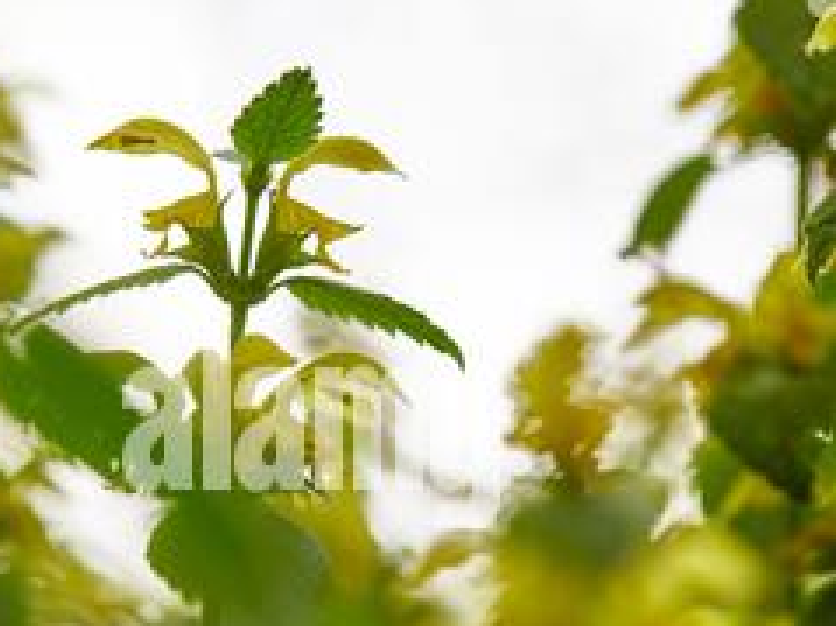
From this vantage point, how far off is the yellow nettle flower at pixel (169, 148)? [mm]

630 mm

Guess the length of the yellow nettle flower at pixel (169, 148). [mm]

26 mm

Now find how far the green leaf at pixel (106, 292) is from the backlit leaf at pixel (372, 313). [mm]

52 mm

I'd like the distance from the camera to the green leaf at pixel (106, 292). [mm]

576 mm

